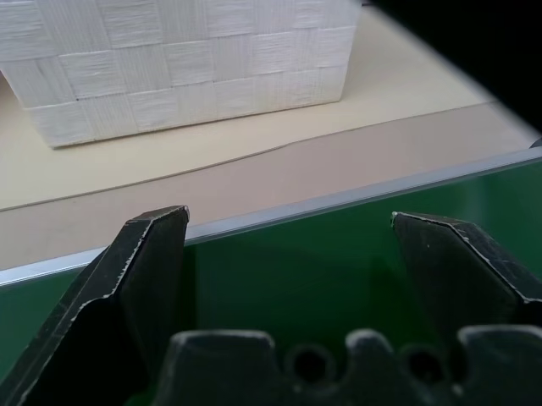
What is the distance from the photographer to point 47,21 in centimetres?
16.7

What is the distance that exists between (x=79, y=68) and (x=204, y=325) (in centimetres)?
16.9

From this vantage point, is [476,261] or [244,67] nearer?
[476,261]

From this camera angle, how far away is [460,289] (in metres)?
0.07

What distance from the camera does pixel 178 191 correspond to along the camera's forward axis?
8.29 inches

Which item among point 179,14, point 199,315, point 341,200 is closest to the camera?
point 199,315

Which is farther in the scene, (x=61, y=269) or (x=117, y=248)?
(x=61, y=269)

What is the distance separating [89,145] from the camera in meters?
0.23

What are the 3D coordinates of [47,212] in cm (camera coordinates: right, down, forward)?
(-12.7, 0.6, 19.4)

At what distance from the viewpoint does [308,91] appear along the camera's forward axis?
0.796 ft

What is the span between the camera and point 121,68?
0.634ft

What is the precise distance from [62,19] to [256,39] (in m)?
0.10

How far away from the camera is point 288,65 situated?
226mm

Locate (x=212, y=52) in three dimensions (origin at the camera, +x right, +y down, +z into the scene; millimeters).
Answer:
(-32, -92, 204)

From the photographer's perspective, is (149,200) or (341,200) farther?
(149,200)

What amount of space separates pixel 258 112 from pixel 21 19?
5.56 inches

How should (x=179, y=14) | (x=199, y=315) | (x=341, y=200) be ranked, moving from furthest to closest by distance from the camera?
1. (x=179, y=14)
2. (x=341, y=200)
3. (x=199, y=315)

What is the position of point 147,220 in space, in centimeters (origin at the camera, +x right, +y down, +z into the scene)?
(-2.7, 0.4, 7.7)

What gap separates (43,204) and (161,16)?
0.423 feet

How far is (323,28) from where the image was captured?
0.22 meters

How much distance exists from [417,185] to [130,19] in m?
0.17

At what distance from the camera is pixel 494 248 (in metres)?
0.07
